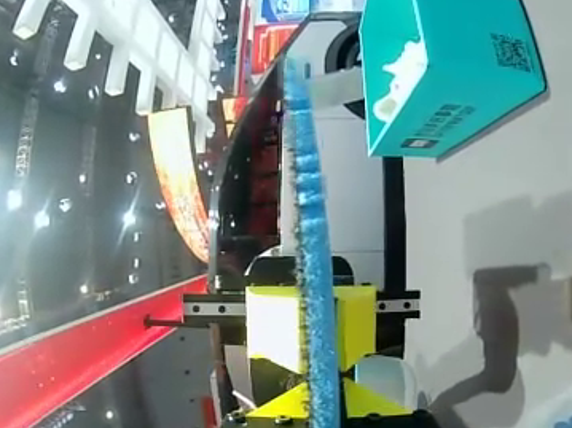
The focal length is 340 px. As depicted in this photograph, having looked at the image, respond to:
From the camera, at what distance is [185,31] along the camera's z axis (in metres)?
7.241

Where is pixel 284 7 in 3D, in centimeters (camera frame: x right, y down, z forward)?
(-17.8, -458.2, 645.8)

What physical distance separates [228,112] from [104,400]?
634.5 centimetres

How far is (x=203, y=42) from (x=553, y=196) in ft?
28.274

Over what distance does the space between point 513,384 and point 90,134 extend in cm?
662.9

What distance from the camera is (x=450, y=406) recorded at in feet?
1.622

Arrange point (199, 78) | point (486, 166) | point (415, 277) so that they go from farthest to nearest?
point (199, 78) > point (415, 277) > point (486, 166)

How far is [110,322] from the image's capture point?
15.932 ft

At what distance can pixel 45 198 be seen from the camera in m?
4.486

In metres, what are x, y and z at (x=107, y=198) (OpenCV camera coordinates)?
(-3.392, -0.395, 5.797)

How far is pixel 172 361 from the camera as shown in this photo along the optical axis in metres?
6.108

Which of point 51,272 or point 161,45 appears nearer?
point 51,272

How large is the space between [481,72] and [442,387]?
574 mm

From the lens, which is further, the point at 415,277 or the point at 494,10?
the point at 415,277

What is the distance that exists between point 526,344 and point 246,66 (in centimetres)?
763.6

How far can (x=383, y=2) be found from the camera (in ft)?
1.746

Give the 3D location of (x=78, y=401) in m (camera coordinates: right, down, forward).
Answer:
(-3.708, 3.001, 4.344)

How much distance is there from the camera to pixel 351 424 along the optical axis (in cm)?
7.5

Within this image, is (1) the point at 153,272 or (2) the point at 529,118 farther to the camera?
(1) the point at 153,272

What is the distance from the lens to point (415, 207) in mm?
799

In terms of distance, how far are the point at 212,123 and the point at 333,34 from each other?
4.908m

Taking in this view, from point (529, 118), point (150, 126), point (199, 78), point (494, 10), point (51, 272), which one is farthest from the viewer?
point (199, 78)

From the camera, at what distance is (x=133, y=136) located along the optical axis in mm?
6425
